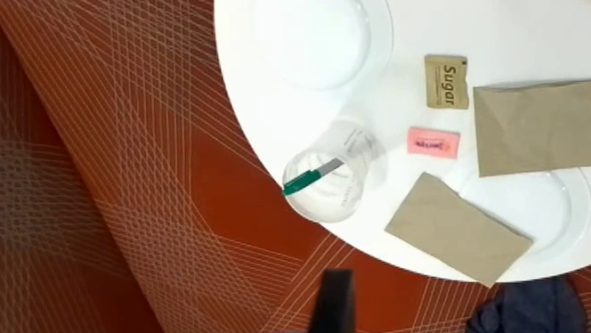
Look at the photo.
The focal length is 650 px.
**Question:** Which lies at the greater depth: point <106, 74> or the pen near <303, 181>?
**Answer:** Point <106, 74>

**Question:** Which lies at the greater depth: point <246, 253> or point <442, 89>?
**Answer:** Point <246, 253>

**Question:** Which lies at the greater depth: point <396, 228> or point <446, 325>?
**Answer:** Point <446, 325>

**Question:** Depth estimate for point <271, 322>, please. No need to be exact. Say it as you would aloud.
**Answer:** One hundred thirty-nine centimetres

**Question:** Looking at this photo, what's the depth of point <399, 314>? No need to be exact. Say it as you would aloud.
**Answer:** One hundred thirty-one centimetres

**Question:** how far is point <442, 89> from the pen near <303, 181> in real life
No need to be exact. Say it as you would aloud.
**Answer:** Nineteen centimetres

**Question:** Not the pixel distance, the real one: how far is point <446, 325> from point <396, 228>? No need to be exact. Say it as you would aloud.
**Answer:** Fifty-five centimetres

